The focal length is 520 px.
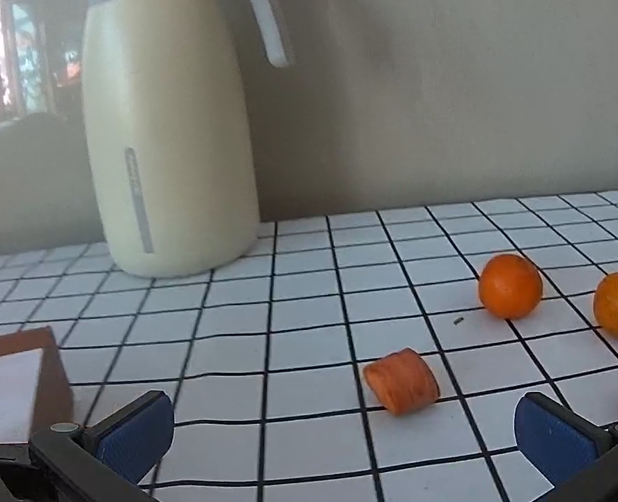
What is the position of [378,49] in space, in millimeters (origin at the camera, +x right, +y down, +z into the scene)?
(65, -196, 479)

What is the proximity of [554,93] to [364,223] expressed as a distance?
0.834 feet

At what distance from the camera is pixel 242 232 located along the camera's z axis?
42.2 centimetres

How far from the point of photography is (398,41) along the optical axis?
1.561 feet

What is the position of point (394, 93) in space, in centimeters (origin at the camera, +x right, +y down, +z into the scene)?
(8.2, -15.6, 49.5)

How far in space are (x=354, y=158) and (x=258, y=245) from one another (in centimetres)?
14.4

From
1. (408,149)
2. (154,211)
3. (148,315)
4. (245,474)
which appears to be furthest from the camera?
(408,149)

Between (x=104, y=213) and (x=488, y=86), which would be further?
(x=488, y=86)

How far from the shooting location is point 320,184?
52.6cm

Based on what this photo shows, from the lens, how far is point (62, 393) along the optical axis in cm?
23.9

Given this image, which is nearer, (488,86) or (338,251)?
(338,251)

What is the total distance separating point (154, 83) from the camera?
0.350m

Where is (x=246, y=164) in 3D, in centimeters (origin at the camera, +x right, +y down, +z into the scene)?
(-5.1, -7.0, 41.9)

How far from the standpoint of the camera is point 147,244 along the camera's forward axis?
38.4 cm

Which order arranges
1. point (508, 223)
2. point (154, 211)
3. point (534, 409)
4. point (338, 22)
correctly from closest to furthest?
point (534, 409)
point (154, 211)
point (508, 223)
point (338, 22)

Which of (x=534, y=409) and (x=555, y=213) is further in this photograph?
(x=555, y=213)

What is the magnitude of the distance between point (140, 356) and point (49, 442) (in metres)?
0.224

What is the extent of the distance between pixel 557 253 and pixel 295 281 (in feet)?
0.662

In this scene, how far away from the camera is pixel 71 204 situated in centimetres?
52.5

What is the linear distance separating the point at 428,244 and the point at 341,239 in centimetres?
7.4

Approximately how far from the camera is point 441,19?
467 millimetres

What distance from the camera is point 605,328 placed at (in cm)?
26.2

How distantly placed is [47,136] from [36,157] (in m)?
0.027
